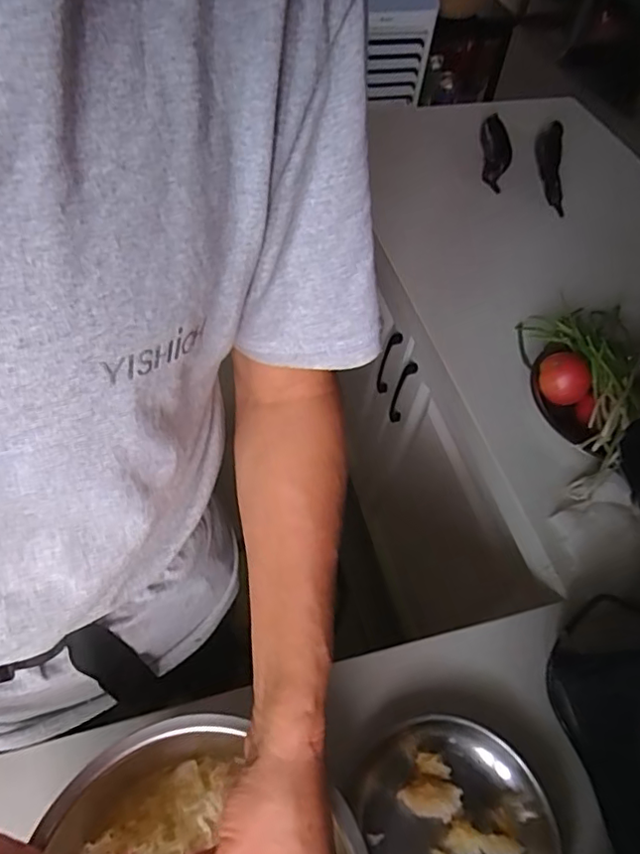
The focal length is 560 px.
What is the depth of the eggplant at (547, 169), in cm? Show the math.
Endpoints: (558, 120), (558, 216)
Real span ≈ 16.0 cm
Span in the image = 216 − 120 = 96 px
Distance = focal length × real span / span in the image = 560 × 16.0 / 96 = 93.3 cm
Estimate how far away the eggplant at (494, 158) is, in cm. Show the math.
Endpoints: (493, 113), (498, 194)
Real span ≈ 13.8 cm
Span in the image = √((498 − 493)² + (194 − 113)²) = 81 px
Distance = focal length × real span / span in the image = 560 × 13.8 / 81 = 95.4 cm
